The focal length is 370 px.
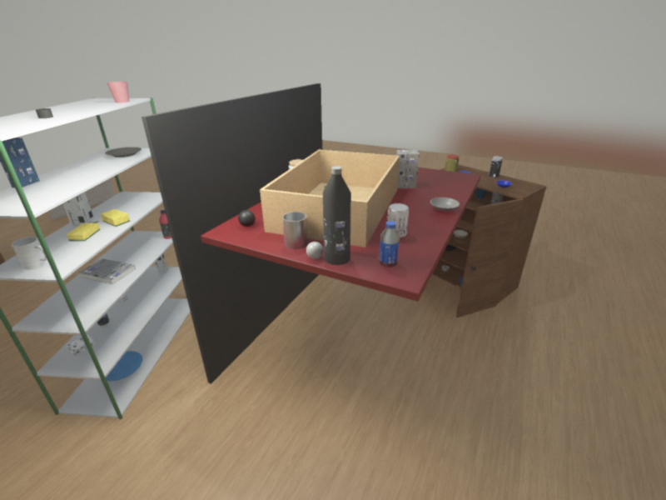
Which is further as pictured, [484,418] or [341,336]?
[341,336]

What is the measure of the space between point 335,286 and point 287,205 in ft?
4.463

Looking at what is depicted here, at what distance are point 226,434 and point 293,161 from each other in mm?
1277

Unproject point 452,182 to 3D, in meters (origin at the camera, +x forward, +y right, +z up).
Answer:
(1.899, 0.611, 0.343)

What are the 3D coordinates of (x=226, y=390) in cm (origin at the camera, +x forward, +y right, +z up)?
(184.6, -53.2, -69.7)

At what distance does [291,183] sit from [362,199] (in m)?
0.339

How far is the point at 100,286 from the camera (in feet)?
5.745

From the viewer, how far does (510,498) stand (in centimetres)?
139.6

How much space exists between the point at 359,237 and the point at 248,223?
44.5cm

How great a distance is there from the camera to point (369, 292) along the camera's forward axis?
2.549 metres

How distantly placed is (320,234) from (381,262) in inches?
10.71

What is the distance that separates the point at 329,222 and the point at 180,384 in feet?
4.285

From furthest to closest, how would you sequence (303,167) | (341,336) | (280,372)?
(341,336) → (280,372) → (303,167)

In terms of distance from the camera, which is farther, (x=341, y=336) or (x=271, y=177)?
(x=341, y=336)

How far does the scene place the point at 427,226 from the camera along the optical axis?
145.9 centimetres

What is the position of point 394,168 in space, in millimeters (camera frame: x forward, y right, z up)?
(1639, 270, 358)

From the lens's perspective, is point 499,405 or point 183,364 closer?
point 499,405

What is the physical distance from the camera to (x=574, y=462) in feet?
4.970

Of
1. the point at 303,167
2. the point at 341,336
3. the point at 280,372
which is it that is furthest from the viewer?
the point at 341,336

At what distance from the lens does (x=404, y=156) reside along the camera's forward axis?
1.759m

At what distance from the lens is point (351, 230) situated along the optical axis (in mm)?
1302

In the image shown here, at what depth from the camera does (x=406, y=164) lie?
1.779m

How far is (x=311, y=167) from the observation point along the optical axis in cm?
176.3
